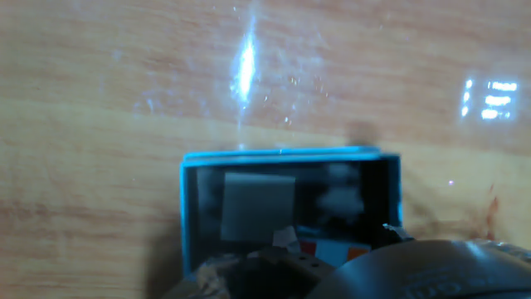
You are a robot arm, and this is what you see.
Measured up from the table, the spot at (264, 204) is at 6 cm.
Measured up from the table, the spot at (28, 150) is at 0 cm.
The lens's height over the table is 31 cm.
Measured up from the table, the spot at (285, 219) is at 6 cm.
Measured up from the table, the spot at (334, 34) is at 0 cm.
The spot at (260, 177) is 6 cm above the table.
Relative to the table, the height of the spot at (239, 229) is 6 cm.
